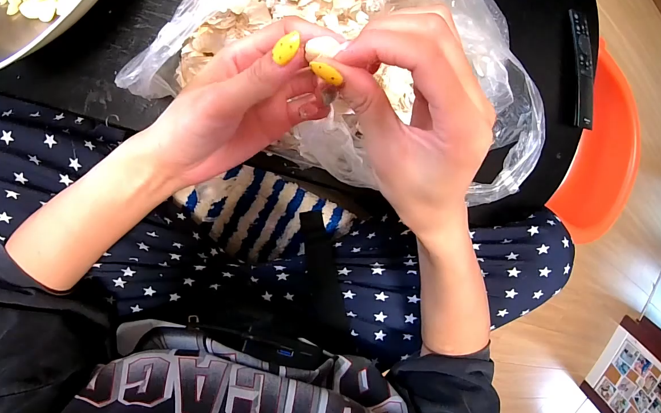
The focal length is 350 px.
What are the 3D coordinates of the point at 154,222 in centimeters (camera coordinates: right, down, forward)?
(-18.6, 1.6, 34.0)

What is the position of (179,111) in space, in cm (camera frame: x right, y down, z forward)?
(-7.7, -5.0, 16.6)

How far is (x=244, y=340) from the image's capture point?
27.8cm

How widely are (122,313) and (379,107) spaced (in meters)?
0.325

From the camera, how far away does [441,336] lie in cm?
28.9

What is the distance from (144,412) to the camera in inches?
6.79

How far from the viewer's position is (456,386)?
0.893 feet

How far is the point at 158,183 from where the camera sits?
0.643ft

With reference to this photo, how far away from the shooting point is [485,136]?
0.136 metres

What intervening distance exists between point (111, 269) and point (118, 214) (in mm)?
143

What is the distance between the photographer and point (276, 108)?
0.661ft

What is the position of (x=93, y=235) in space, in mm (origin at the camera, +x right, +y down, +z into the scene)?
(-163, 19, 202)

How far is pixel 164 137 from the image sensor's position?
0.171m

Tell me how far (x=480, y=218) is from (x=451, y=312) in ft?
0.529

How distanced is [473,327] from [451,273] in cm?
8.9

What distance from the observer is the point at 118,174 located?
185mm
